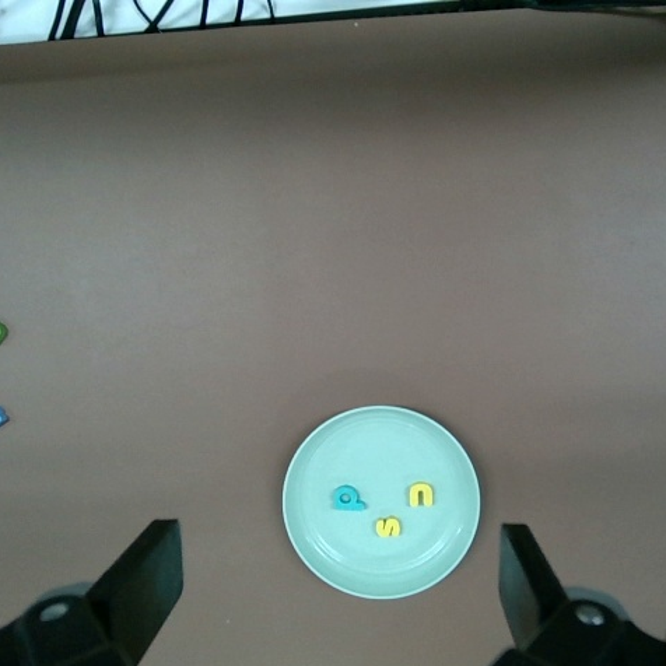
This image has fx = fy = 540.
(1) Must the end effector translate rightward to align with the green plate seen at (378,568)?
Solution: yes
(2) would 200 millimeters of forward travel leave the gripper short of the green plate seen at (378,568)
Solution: yes
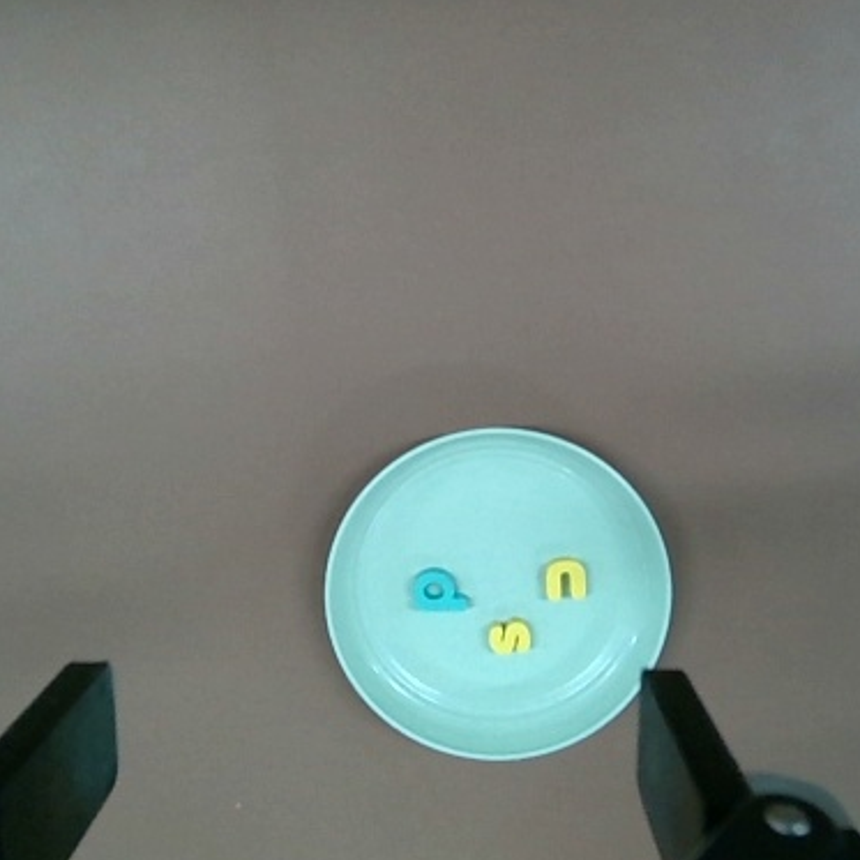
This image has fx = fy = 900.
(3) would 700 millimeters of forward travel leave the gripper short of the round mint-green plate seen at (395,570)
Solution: no
